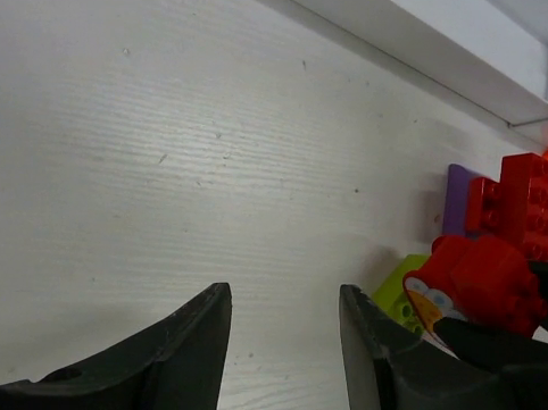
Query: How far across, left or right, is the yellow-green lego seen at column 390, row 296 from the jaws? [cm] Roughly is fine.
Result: 5 centimeters right or so.
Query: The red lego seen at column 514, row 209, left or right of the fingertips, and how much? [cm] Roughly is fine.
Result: 12 centimeters right to line up with the red lego seen at column 514, row 209.
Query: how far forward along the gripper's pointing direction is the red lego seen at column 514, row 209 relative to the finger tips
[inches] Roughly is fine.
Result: About 4 inches along the axis.
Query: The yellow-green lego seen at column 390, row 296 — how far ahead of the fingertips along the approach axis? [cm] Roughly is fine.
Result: 6 centimeters in the pointing direction.
